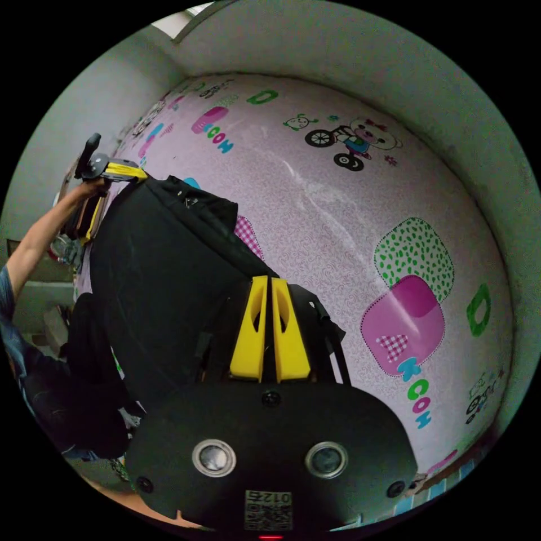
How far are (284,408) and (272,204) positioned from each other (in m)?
0.247

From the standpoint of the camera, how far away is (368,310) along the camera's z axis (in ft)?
0.602

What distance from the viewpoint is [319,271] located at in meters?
0.207

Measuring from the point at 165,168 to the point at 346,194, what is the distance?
19.19 inches

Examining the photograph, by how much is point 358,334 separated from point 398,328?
0.194 ft

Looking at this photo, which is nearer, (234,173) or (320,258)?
(320,258)

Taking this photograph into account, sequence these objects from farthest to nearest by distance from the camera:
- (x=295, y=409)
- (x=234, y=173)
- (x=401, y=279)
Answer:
(x=234, y=173), (x=401, y=279), (x=295, y=409)

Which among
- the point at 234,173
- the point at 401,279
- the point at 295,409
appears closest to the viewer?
the point at 295,409

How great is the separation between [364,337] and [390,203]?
19.7 centimetres

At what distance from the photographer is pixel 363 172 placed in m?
0.194

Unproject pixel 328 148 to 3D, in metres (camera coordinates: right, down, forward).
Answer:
(0.098, -0.218, 0.211)

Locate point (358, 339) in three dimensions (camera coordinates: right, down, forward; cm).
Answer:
(11.7, 8.6, 18.5)

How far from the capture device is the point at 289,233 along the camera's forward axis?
223mm

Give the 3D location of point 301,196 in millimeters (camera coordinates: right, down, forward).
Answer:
(45, -118, 220)

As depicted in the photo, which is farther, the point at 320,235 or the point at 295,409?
the point at 320,235

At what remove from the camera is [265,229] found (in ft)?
0.767

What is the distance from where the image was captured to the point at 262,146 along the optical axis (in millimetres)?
248

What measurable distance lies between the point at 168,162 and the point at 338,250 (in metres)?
0.520

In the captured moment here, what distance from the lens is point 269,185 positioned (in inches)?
9.34

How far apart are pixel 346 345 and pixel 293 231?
0.177 meters

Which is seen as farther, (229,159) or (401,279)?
(229,159)

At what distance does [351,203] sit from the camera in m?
0.199

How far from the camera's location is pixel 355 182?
0.197m
